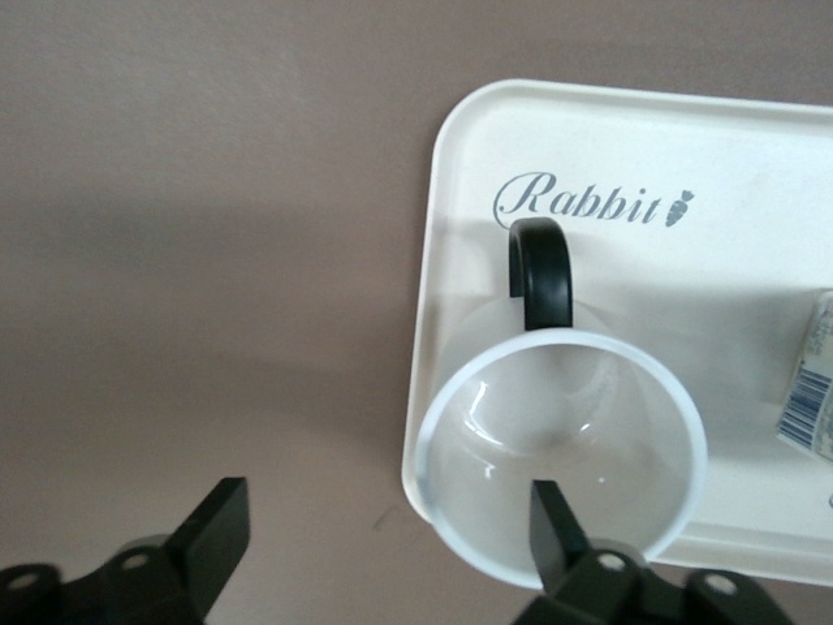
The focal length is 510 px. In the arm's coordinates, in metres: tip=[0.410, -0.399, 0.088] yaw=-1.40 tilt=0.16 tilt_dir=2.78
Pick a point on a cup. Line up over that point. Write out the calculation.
Cup: at (566, 457)
Going straight down, the gripper lands at: (413, 403)
Offset right in the picture: about 0.074 m
Offset up in the picture: about -0.024 m
Picture right, in the arm's axes = (cos(yaw), sin(yaw)) = (cos(-1.40), sin(-1.40)) = (0.170, -0.985)
Picture up, in the arm's axes = (-sin(yaw), cos(yaw)) = (0.985, 0.170)
Move = offset right * picture right + offset up * picture up = 0.074 * (0.170, -0.985) + (-0.024) * (0.985, 0.170) = (-0.011, -0.077) m
Goal = tip + move = (0.410, -0.399) + (-0.011, -0.077) = (0.399, -0.476) m
Length of the move = sqrt((-0.011)^2 + (-0.077)^2) = 0.078 m
Lined up to begin with (within 0.02 m)? 0.078 >= 0.02, so no
